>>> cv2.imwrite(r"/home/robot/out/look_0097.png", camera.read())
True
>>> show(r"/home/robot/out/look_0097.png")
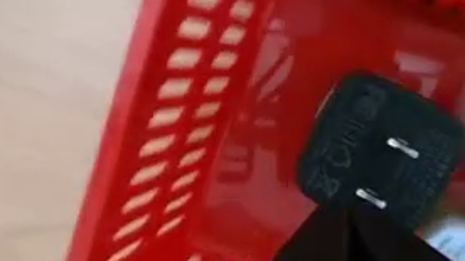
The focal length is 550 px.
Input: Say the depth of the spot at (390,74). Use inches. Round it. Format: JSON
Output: {"result_in": 6}
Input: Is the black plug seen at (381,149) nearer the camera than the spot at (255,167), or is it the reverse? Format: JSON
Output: {"result": "black plug seen at (381,149)"}
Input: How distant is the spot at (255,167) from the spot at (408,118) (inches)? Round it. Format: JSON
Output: {"result_in": 2}
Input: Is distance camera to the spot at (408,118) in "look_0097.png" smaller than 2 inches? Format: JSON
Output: {"result": false}
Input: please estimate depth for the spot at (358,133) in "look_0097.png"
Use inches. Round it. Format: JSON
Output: {"result_in": 5}
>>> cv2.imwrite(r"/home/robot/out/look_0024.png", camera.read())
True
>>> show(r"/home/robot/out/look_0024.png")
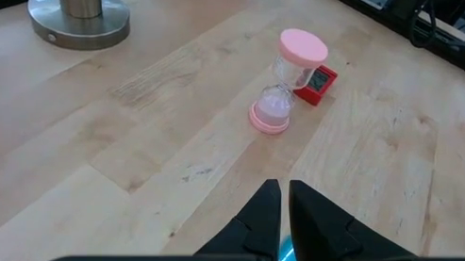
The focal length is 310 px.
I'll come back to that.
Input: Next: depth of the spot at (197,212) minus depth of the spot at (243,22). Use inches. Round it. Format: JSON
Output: {"result_in": -8}
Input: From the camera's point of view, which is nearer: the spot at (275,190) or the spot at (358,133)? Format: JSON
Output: {"result": "spot at (275,190)"}
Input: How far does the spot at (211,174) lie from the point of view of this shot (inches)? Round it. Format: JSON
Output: {"result_in": 11}
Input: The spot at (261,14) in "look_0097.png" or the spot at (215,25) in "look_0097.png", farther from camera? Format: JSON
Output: {"result": "spot at (261,14) in \"look_0097.png\""}
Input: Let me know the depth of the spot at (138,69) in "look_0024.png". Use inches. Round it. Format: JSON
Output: {"result_in": 13}
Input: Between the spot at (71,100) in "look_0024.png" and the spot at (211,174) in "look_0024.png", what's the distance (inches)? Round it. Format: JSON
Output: {"result_in": 6}
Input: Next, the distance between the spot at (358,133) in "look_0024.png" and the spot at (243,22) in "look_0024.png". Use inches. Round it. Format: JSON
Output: {"result_in": 9}
